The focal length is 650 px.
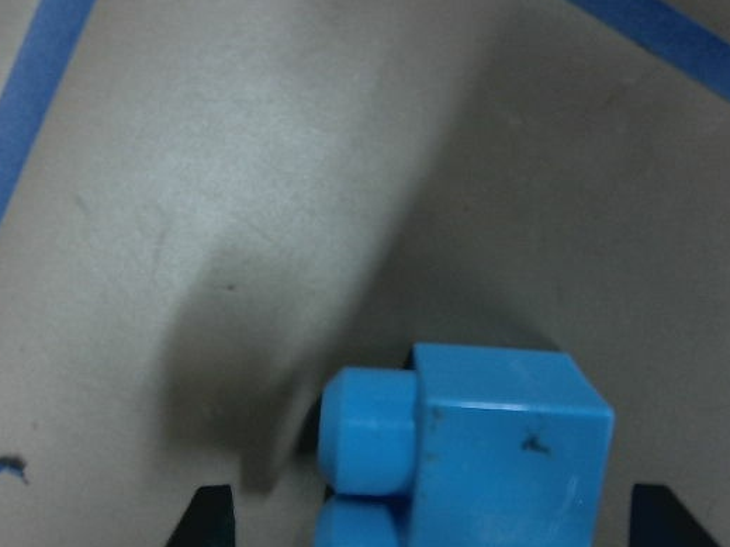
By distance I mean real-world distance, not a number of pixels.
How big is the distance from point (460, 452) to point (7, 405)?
0.358ft

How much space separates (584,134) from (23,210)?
126 mm

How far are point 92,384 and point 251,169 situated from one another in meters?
0.065

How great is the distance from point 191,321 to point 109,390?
0.089ft

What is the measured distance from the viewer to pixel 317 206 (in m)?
0.147

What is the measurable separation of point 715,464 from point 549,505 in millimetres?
63

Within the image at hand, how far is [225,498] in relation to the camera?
14.1 centimetres

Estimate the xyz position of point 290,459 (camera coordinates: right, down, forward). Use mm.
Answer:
(-18, 46, 164)

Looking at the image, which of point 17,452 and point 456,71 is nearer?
point 456,71

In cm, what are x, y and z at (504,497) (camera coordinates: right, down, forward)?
(2.8, 4.5, 13.0)

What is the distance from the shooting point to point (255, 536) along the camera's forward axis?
0.169 m

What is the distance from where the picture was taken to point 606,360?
157 mm

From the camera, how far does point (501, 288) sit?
152 millimetres

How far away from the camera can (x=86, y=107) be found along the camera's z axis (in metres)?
0.141

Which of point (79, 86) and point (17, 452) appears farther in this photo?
point (17, 452)

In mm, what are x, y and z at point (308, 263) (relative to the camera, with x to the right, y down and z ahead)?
(-13, -2, 151)

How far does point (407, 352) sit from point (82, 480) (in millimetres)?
87

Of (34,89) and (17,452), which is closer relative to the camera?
(34,89)

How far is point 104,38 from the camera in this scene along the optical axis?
5.41 inches

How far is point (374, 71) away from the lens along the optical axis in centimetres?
13.9

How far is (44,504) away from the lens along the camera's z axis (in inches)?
6.56
